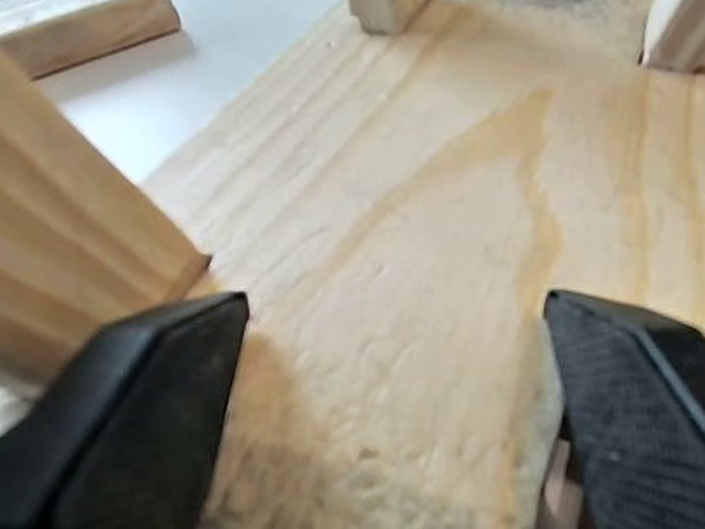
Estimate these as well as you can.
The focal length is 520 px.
The camera is separated from the board at (510, 198) by 12.3 cm.
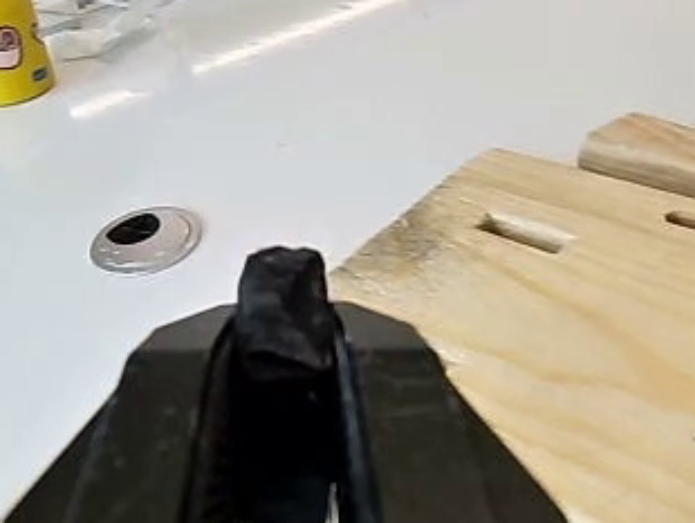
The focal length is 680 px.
The camera is separated from the spot at pixel (323, 207) by 31.9 cm.
